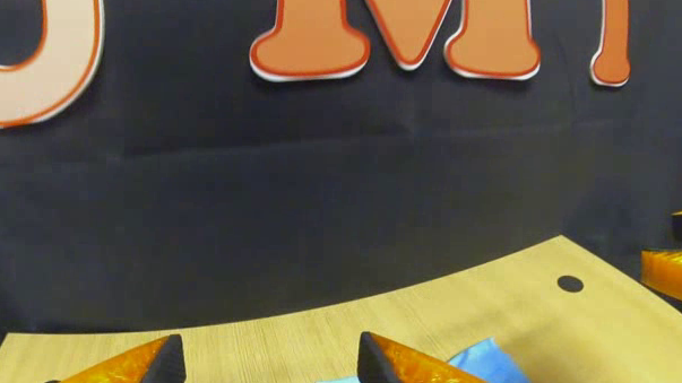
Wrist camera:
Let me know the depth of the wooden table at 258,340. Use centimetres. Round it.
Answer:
Around 47 cm.
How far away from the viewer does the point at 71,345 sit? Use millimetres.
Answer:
Around 399 mm.
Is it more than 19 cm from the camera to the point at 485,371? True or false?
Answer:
True.
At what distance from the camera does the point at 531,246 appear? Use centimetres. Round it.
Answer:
Around 68 cm.
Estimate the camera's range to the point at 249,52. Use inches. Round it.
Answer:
Around 12 in.
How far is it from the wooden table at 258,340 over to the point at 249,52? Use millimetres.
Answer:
Around 427 mm.
